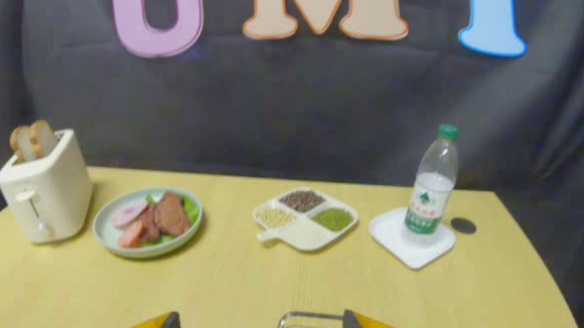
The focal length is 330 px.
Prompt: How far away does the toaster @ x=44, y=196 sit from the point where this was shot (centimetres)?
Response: 45.0 cm

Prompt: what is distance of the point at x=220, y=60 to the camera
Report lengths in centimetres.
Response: 69.1 cm

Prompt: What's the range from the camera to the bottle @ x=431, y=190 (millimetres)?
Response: 447 mm

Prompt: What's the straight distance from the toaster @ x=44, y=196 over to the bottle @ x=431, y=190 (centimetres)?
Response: 62.6 cm

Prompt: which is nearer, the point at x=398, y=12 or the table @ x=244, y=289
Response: the table @ x=244, y=289

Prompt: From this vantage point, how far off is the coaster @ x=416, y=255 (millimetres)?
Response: 477 mm

